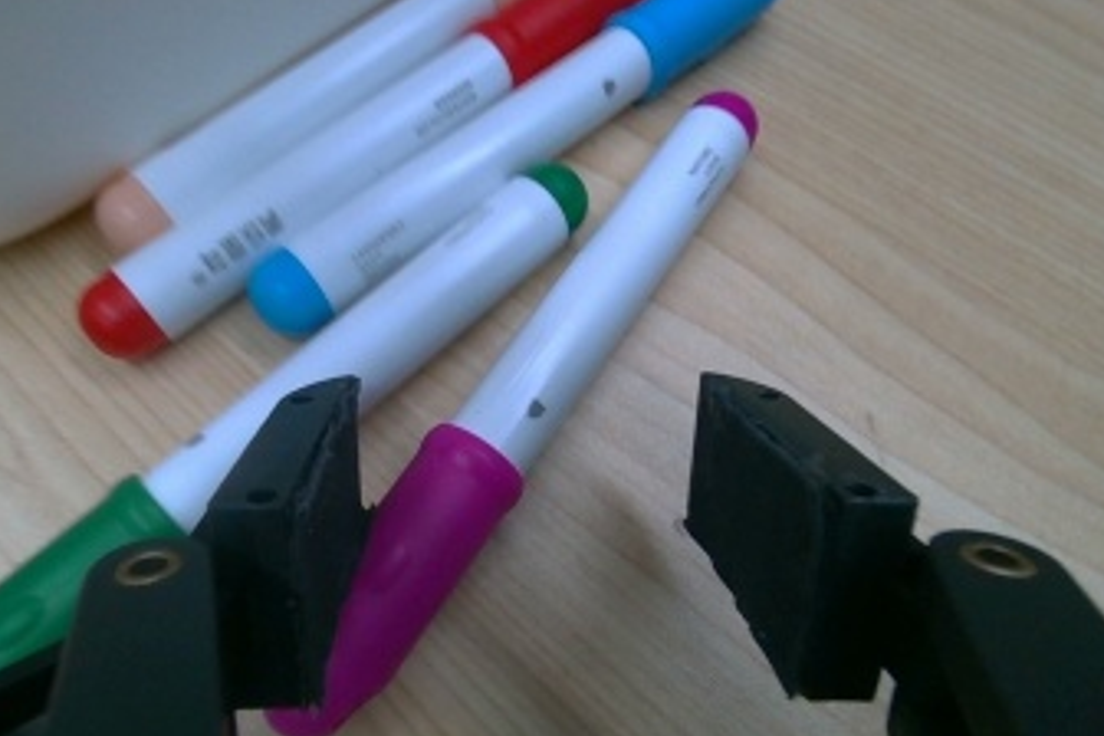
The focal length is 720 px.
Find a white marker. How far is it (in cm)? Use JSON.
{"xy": [202, 165], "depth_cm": 12.4}
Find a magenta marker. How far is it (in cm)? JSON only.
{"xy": [458, 487], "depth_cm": 10.1}
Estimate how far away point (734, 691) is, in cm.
11.0
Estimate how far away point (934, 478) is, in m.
0.124
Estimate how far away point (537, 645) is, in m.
0.111
